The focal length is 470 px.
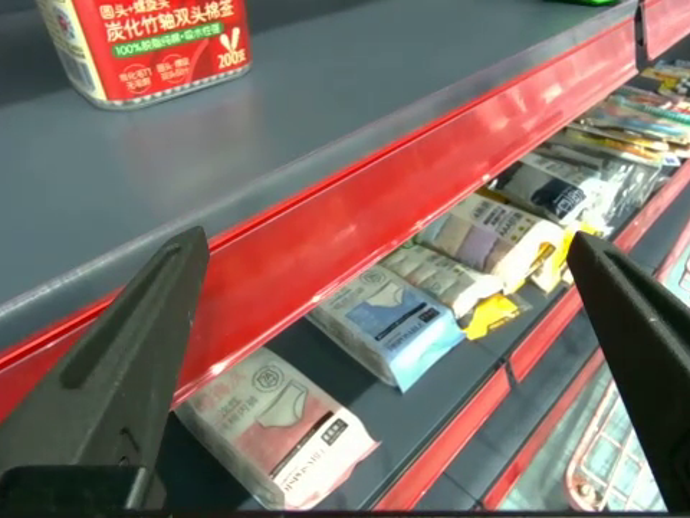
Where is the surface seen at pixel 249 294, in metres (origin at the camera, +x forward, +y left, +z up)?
(0.168, 0.033, -0.012)

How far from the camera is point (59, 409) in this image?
0.08m

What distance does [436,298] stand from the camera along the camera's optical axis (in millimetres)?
649

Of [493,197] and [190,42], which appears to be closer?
[190,42]

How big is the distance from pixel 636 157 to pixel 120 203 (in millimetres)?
1027

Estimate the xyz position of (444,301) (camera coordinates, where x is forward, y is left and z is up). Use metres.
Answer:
(0.645, -0.137, -0.058)

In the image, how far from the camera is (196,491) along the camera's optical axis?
515 millimetres

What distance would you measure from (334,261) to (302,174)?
3.6 centimetres

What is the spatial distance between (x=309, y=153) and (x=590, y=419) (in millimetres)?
1099

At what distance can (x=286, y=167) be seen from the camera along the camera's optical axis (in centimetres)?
17.8

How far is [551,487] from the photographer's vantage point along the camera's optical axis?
3.182 feet

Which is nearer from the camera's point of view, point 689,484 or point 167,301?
point 689,484

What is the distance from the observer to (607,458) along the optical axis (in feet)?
3.36

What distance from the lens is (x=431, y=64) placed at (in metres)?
0.25

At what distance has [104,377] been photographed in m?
0.08

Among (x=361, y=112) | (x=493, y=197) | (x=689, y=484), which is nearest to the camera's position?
(x=689, y=484)

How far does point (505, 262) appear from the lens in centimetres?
68.3

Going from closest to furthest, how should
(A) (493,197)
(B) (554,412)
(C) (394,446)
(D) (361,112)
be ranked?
(D) (361,112), (C) (394,446), (A) (493,197), (B) (554,412)

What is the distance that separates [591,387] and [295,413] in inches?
34.79

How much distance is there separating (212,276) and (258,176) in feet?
0.14

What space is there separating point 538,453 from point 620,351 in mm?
1049

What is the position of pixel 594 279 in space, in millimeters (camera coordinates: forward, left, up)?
(116, -62, -5)
